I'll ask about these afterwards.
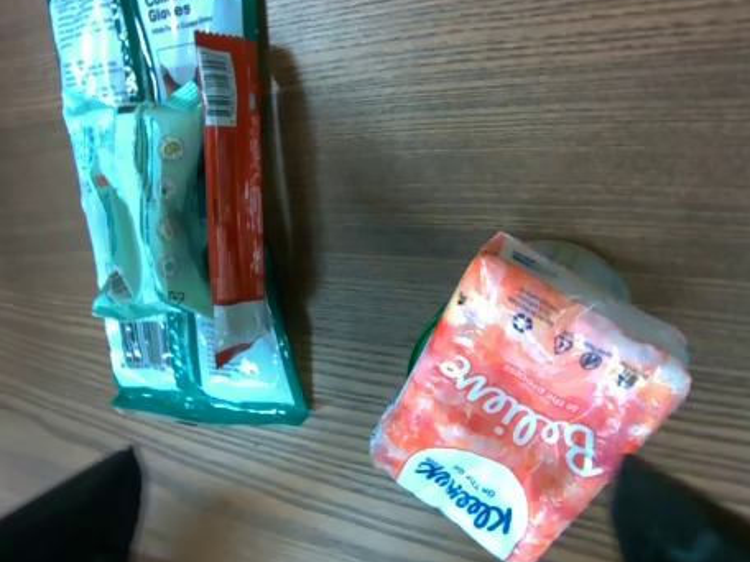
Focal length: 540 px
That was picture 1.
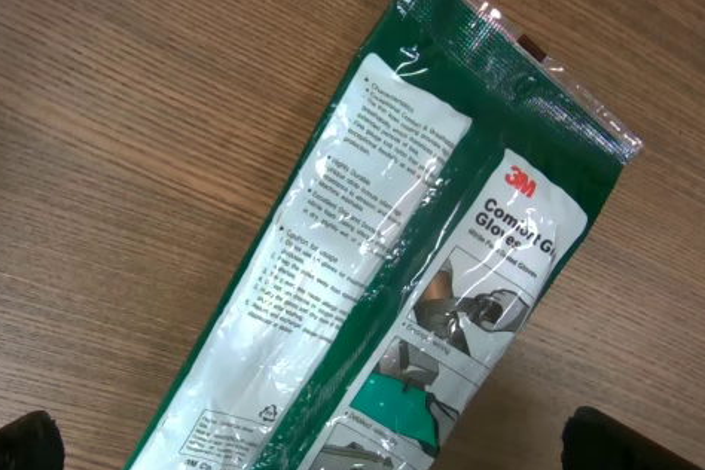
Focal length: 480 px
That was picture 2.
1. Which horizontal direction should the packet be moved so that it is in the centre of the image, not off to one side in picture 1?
Left.
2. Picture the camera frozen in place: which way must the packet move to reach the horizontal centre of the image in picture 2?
Left.
